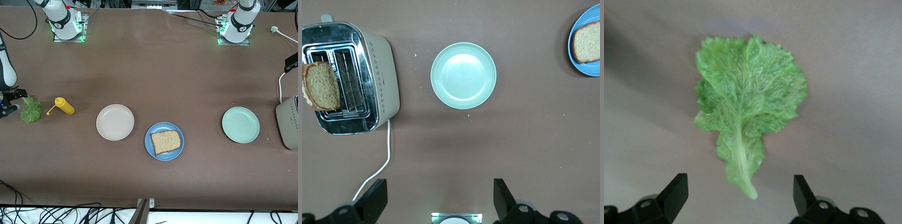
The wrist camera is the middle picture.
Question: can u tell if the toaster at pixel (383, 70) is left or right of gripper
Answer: left

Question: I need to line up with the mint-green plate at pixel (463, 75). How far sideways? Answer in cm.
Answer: 4.3cm right

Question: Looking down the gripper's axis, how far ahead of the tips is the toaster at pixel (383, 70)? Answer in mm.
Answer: 315mm

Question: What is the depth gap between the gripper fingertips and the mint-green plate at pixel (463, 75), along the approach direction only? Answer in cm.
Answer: 41.4cm

